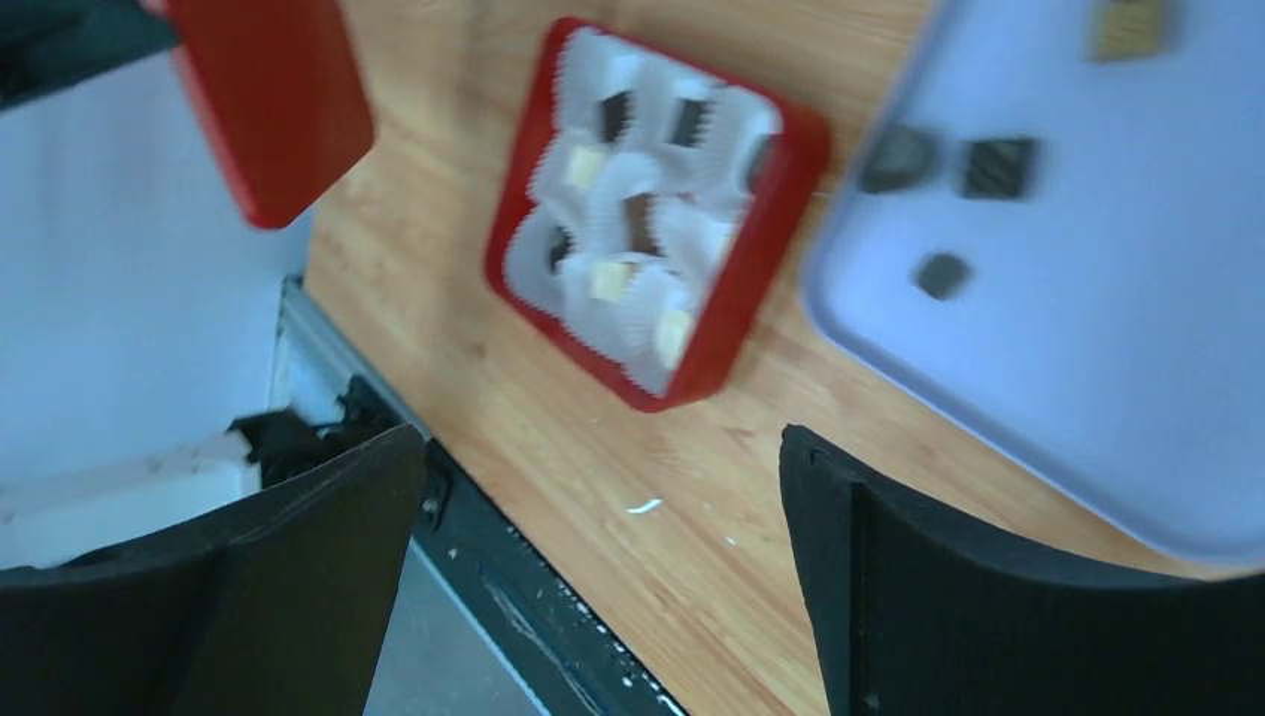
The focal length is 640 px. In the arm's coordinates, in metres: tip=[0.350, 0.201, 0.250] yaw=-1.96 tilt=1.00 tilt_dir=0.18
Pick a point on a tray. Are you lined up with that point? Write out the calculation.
Tray: at (1074, 343)
Spot straight below the gripper: (905, 365)
Error right in the image ≈ 0.070 m
Error up in the image ≈ 0.014 m
Image right, in the arm's axes = (cos(yaw), sin(yaw)) = (cos(-1.96), sin(-1.96)) = (-0.379, -0.925)
Image up, in the arm's axes = (-sin(yaw), cos(yaw)) = (0.925, -0.379)
Move = error right × image right + error up × image up = 0.070 × (-0.379, -0.925) + 0.014 × (0.925, -0.379) = (-0.014, -0.070) m
New position = tip + move = (0.350, 0.201) + (-0.014, -0.070) = (0.336, 0.131) m
Length of the move = √((-0.014)² + (-0.070)²) = 0.071 m
Lined up (within 0.02 m)? 0.071 ≥ 0.02, so no
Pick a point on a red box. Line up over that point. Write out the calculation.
Red box: at (754, 285)
Spot straight below the gripper: (905, 365)
Error right in the image ≈ -0.076 m
Error up in the image ≈ 0.041 m
Image right, in the arm's axes = (cos(yaw), sin(yaw)) = (cos(-1.96), sin(-1.96)) = (-0.379, -0.925)
Image up, in the arm's axes = (-sin(yaw), cos(yaw)) = (0.925, -0.379)
Move = error right × image right + error up × image up = -0.076 × (-0.379, -0.925) + 0.041 × (0.925, -0.379) = (0.067, 0.055) m
New position = tip + move = (0.350, 0.201) + (0.067, 0.055) = (0.417, 0.256) m
Length of the move = √(0.067² + 0.055²) = 0.087 m
Lined up already (within 0.02 m)? 0.087 ≥ 0.02, so no
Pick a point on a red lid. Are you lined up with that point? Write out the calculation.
Red lid: at (275, 105)
Spot straight below the gripper: (905, 365)
Error right in the image ≈ -0.292 m
Error up in the image ≈ 0.143 m
Image right, in the arm's axes = (cos(yaw), sin(yaw)) = (cos(-1.96), sin(-1.96)) = (-0.379, -0.925)
Image up, in the arm's axes = (-sin(yaw), cos(yaw)) = (0.925, -0.379)
Move = error right × image right + error up × image up = -0.292 × (-0.379, -0.925) + 0.143 × (0.925, -0.379) = (0.243, 0.216) m
New position = tip + move = (0.350, 0.201) + (0.243, 0.216) = (0.593, 0.417) m
Length of the move = √(0.243² + 0.216²) = 0.325 m
Lined up (within 0.02 m)? 0.325 ≥ 0.02, so no
